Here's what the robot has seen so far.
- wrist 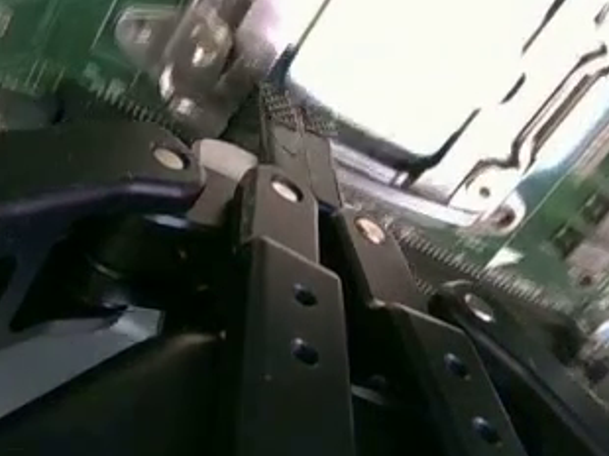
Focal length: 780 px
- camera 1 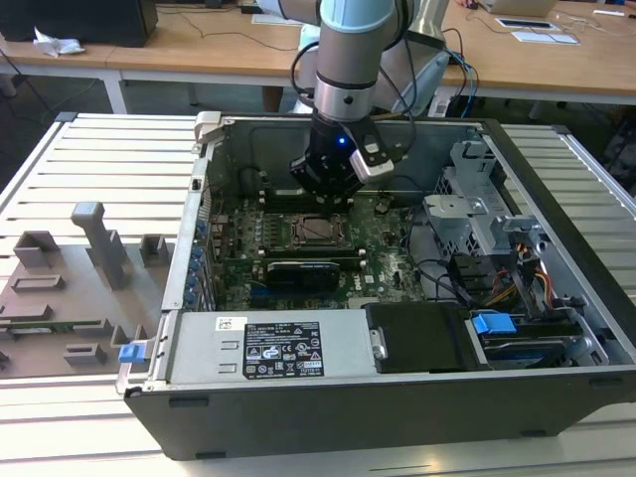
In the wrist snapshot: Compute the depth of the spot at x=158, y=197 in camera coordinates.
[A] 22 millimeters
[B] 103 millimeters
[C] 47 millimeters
[B] 103 millimeters
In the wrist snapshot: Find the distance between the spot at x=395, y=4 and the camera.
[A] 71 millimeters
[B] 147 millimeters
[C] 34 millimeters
[B] 147 millimeters
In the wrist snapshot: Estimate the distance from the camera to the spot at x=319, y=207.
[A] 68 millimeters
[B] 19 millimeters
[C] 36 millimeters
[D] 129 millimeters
[D] 129 millimeters
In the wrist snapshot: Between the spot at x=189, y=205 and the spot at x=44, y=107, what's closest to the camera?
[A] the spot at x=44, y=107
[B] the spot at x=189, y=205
[B] the spot at x=189, y=205
